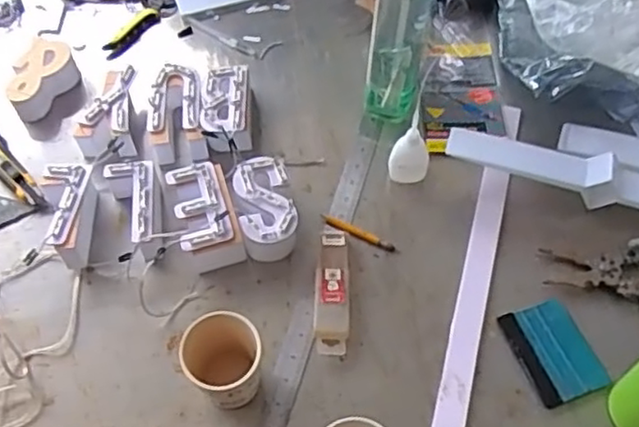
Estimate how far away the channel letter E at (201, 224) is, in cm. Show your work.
Opposite edges: (190, 164), (219, 269)
Actual size ≈ 12.2 cm
Size in pixels = √((219 - 190)² + (269 - 164)²) = 109 px
Focal length ≈ 660 px
Depth = focal length · actual size / size in pixels = 660 · 12.2 / 109 = 73.9 cm
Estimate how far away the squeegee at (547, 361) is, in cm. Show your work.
Opposite edges: (528, 307), (580, 397)
Actual size ≈ 10.4 cm
Size in pixels = √((580 - 528)² + (397 - 307)²) = 104 px
Depth = focal length · actual size / size in pixels = 660 · 10.4 / 104 = 66.0 cm
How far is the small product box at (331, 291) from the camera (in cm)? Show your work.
Opposite edges: (332, 229), (331, 356)
Actual size ≈ 13.5 cm
Size in pixels = √((332 - 331)² + (356 - 229)²) = 127 px
Depth = focal length · actual size / size in pixels = 660 · 13.5 / 127 = 70.2 cm
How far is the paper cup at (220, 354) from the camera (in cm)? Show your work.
Opposite edges: (223, 310), (224, 410)
Actual size ≈ 9.4 cm
Size in pixels = √((224 - 223)² + (410 - 310)²) = 100 px
Depth = focal length · actual size / size in pixels = 660 · 9.4 / 100 = 62.0 cm
